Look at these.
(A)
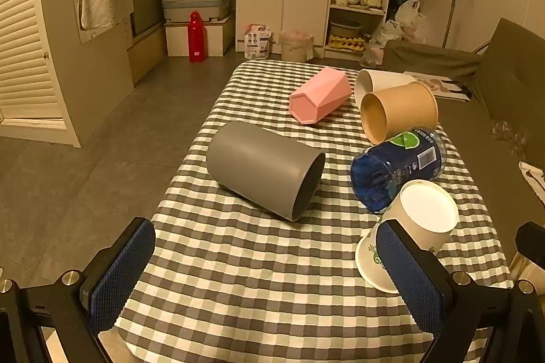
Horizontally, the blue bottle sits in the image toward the right.
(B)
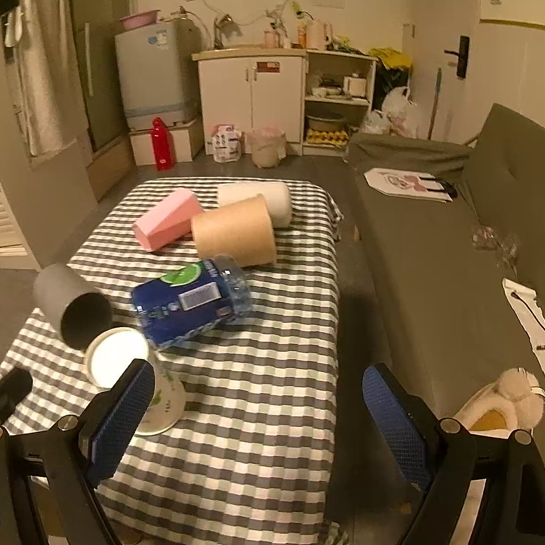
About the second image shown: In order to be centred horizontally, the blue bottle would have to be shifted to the right.
